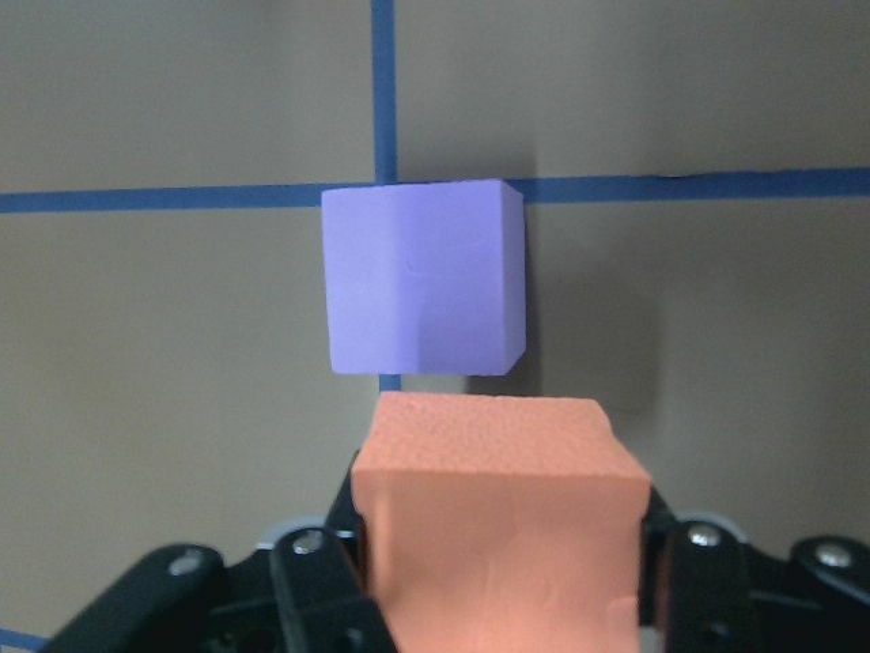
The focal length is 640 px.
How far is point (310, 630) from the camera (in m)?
0.080
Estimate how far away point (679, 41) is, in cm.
22.9
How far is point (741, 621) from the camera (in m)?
0.082
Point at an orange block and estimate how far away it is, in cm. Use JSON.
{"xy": [503, 504], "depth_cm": 12.2}
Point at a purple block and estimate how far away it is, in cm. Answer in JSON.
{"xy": [424, 259], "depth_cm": 19.9}
